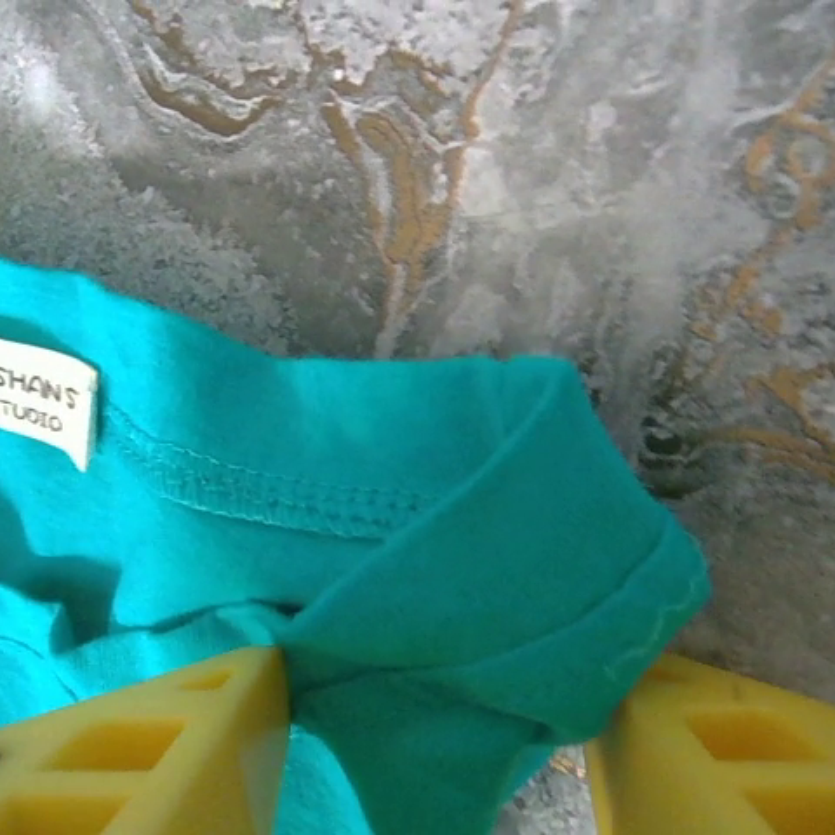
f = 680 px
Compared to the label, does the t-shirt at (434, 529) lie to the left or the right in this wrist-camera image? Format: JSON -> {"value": "right"}
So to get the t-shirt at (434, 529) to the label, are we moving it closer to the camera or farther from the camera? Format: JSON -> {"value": "farther"}
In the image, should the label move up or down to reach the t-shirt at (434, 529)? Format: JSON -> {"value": "down"}
